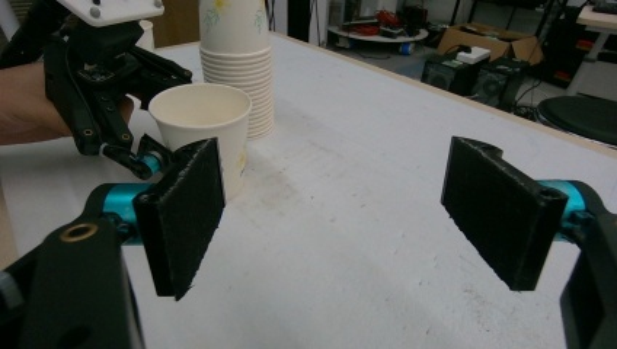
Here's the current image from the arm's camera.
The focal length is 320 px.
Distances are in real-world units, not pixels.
the spot at pixel (412,151)–the spot at pixel (243,316) distance: 24.1 cm
the spot at pixel (559,333) depth (from camera): 18.8 cm
farther item, the spot at pixel (243,316) vs the spot at pixel (531,28): the spot at pixel (531,28)
farther object (the spot at pixel (213,298) | the spot at pixel (412,151)): the spot at pixel (412,151)
est. distance the spot at pixel (491,71) to the spot at pixel (559,333): 166.5 cm
depth of the spot at pixel (491,71): 154.8 cm
the spot at pixel (533,143) depth (from camera): 36.6 cm
